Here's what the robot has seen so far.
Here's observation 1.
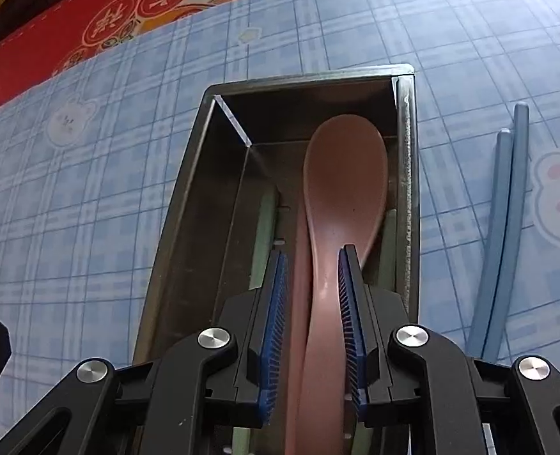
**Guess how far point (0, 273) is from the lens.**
24 centimeters

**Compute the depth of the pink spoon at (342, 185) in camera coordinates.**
16 centimeters

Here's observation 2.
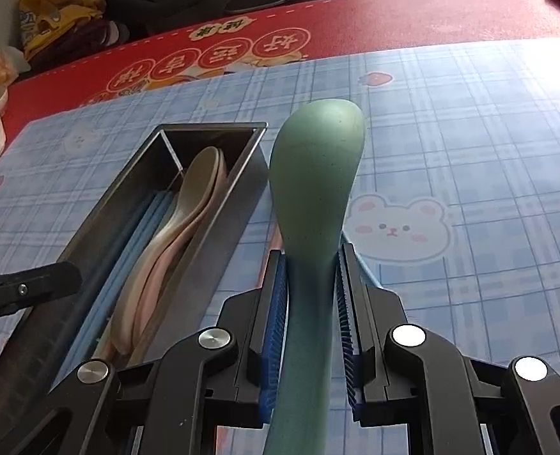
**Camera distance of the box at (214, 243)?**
21 centimeters

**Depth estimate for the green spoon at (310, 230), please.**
12 centimeters

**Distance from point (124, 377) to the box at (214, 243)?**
14 centimeters

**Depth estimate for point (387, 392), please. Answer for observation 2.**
7 centimeters

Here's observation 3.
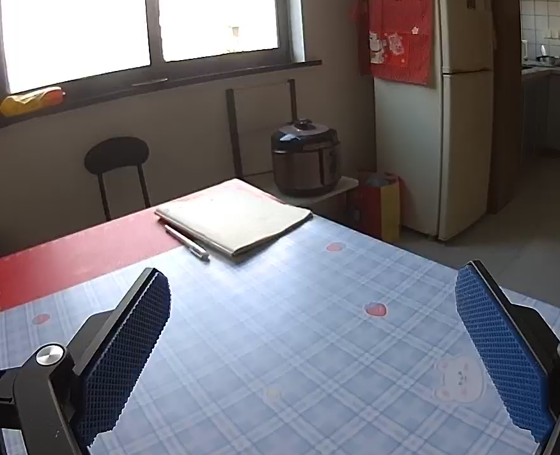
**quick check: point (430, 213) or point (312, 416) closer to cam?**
point (312, 416)

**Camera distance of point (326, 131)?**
147 centimeters

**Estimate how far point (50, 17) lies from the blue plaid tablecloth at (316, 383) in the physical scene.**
156 centimeters

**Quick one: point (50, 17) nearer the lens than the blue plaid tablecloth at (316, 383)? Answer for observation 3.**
no

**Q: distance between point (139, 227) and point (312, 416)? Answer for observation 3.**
52 centimeters

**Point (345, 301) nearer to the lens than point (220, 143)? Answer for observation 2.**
yes

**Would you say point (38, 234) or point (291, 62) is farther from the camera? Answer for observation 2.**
point (291, 62)

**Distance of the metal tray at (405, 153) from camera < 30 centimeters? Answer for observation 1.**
yes

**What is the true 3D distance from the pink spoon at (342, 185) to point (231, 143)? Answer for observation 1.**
6 centimeters

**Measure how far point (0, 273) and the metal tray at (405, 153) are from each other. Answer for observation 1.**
28 centimeters

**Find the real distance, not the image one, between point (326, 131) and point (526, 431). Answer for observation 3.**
133 centimeters

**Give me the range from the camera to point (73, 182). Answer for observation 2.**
35 centimeters

